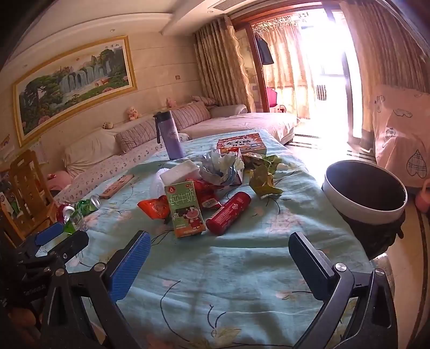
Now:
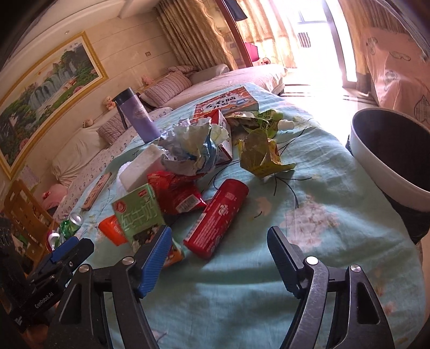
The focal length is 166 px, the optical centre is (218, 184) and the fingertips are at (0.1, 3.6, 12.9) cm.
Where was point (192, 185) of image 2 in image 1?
[213, 194]
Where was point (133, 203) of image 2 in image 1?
[180, 190]
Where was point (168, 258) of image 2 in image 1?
[195, 227]
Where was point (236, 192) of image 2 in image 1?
[243, 199]
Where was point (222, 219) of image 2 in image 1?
[233, 211]
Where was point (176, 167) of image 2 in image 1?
[209, 177]
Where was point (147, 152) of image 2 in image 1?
[185, 164]
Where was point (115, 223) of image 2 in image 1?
[153, 204]
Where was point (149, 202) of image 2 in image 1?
[192, 191]
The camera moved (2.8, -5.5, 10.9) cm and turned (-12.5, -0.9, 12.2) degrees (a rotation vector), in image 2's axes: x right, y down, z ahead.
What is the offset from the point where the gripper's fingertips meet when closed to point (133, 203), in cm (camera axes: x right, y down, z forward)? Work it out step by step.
Match in image 1: (180, 190)
Lens distortion: too large to triangulate
Depth by eye ≈ 15.3 cm
Right of the camera ≈ -8.7 cm
Down from the camera ≈ 2.0 cm
Offset = (right, down, depth) − fingertips = (-8.7, 2.0, 15.3) − (0.1, 3.6, 12.9) = (-8.8, -1.6, 2.4) cm
Would closing now pinch that exact spot? no
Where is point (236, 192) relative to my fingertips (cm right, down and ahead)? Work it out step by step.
Match in image 1: (243, 199)
Lens distortion: small
With the camera's turn undone = (243, 199) rotated by (12.5, 0.9, -12.2) degrees = (245, 157)
Parallax in y = 157 − 192 = -35 px
Pixels from centre = 157 − 184 = -27 px
Depth = (focal length × move down − pixels from centre × move ahead) / parallax = (166 × (-5.5) − (-27) × 10.9) / (-35) = (-913 − (-294.3)) / (-35) = -618.7 / (-35) = 17.7 cm
Right of the camera = (x − centre x) × depth / focal length = (236 − 218) × 17.7 / 166 = 1.9 cm
Down from the camera = (y − centre y) × depth / focal length = (192 − 184) × 17.7 / 166 = 0.9 cm
Offset = (right, down, depth) − fingertips = (1.9, 0.9, 17.7) − (0.1, 3.6, 12.9) = (1.8, -2.7, 4.8) cm
Would closing now pinch that exact spot? no
